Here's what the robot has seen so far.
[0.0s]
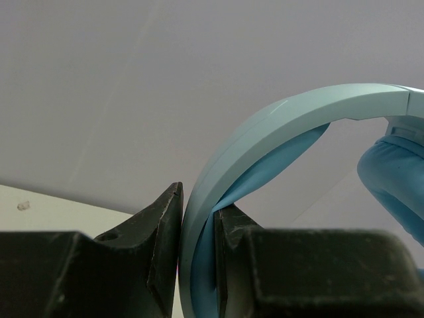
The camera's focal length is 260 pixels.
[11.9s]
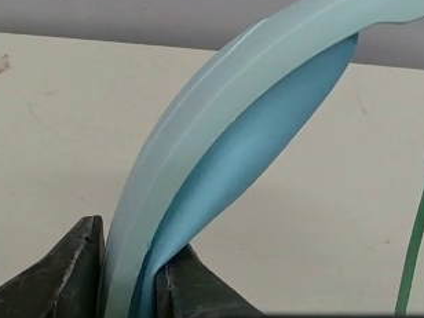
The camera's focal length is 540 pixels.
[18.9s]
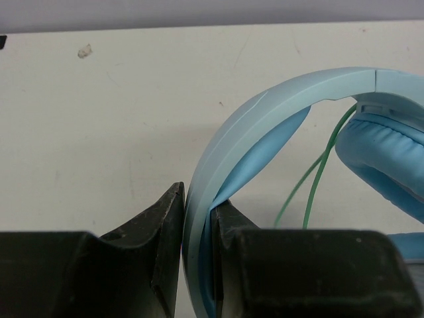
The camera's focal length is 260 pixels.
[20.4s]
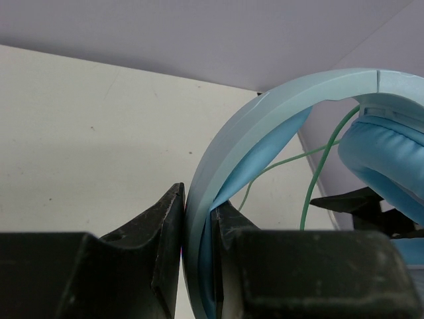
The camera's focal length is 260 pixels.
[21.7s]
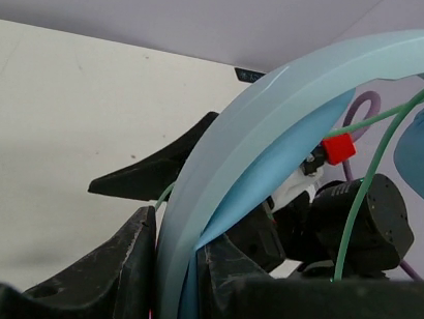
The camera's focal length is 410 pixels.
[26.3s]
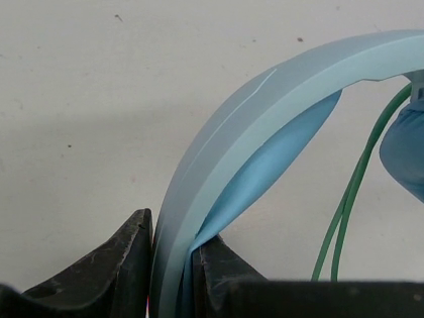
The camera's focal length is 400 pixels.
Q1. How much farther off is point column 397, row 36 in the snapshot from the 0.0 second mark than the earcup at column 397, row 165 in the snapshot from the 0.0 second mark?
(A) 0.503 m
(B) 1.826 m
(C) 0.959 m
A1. A

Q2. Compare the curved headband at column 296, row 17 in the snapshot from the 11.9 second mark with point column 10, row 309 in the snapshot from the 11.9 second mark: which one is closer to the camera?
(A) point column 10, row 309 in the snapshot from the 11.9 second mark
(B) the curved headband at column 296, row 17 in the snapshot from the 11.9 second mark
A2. A

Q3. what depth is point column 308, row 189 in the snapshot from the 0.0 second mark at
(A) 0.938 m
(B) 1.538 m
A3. A

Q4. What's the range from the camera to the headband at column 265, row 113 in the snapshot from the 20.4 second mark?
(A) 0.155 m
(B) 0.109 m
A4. B

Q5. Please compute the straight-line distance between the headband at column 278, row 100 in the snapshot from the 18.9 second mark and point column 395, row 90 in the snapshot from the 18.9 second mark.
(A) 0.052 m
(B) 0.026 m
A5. A

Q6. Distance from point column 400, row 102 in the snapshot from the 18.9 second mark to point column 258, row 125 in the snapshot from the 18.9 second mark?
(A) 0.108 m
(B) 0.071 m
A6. B

